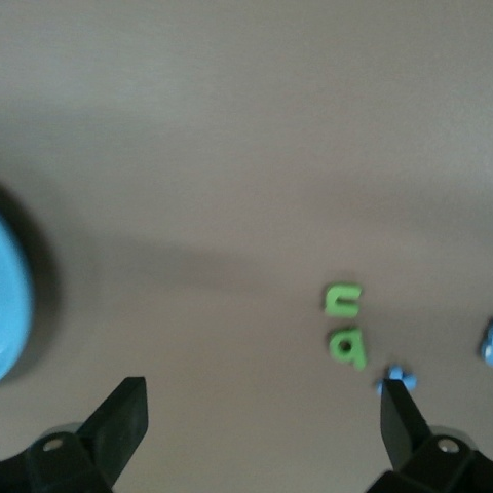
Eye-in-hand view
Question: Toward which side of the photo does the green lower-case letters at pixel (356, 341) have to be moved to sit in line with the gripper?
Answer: left

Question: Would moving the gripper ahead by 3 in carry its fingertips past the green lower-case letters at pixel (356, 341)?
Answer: no

